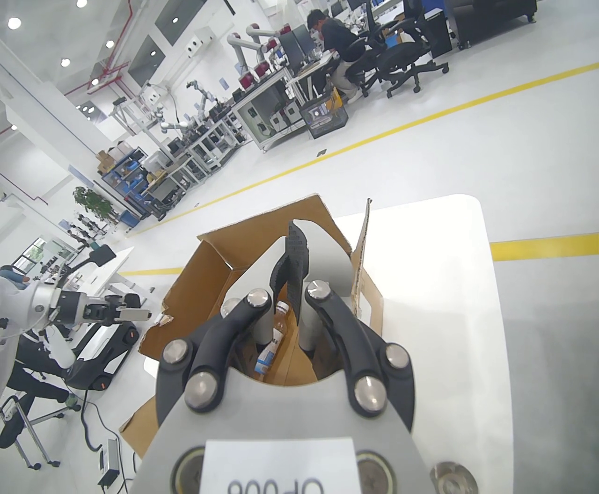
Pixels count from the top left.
**Give me the depth of pixel (309,101). Answer in a sentence.**
The depth is 286 cm.

**I'm trying to tell which is farther from the camera, pixel (486,397) or the box seen at (205,262). Tell me briefly.**
Probably the box seen at (205,262).

**Pick the farther one: pixel (202,128) or pixel (103,338). Answer in a sentence.**
The farther one is pixel (202,128).

